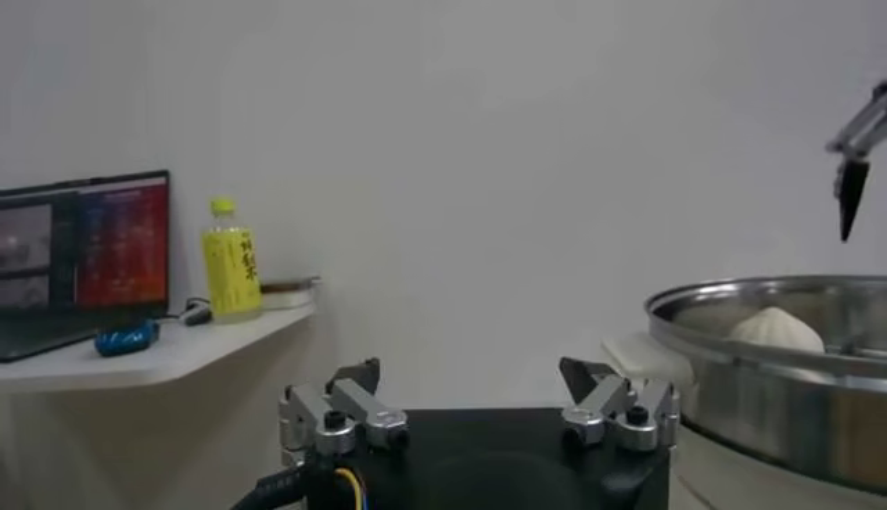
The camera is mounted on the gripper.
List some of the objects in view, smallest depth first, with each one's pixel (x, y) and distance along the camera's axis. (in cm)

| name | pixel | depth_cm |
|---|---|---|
| metal steamer pot | [817, 416] | 24.9 |
| white steamed bun | [771, 326] | 41.5 |
| blue computer mouse | [139, 337] | 49.5 |
| yellow plastic bottle | [232, 273] | 59.8 |
| black laptop | [82, 258] | 74.7 |

